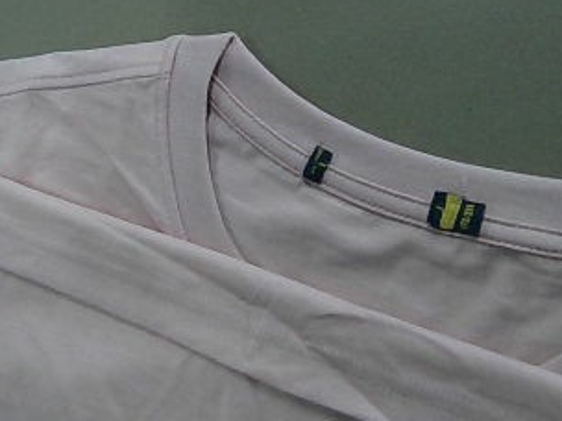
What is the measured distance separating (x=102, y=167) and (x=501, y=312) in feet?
0.520

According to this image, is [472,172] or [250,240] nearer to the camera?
[472,172]

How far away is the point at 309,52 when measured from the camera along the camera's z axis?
0.309 metres

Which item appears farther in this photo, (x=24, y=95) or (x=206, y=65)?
(x=24, y=95)

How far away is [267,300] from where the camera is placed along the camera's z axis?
0.309m

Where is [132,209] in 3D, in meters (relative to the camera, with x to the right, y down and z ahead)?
(-0.058, 0.000, 0.331)

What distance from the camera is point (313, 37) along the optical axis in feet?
1.012

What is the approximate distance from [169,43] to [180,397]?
0.135 m

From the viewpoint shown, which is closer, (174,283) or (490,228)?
(490,228)

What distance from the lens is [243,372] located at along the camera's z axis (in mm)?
313

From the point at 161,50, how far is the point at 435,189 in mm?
117

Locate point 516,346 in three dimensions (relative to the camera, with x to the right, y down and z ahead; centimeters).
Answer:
(7.6, 4.4, 28.6)

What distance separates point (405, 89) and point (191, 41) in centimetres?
8.4

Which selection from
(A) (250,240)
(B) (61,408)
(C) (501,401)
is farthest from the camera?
(B) (61,408)

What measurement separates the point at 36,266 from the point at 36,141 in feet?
0.169

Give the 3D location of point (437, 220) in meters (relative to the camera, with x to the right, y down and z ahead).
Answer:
(0.052, 0.003, 0.292)

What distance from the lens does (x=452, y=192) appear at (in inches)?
11.45

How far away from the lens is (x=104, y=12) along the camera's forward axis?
13.23 inches

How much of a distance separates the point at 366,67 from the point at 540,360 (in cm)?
11.3

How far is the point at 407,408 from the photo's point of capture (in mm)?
294

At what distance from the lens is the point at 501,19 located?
288 mm

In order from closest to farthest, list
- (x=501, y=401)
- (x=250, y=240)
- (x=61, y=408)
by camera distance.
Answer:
(x=501, y=401)
(x=250, y=240)
(x=61, y=408)

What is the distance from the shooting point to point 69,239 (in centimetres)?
33.6
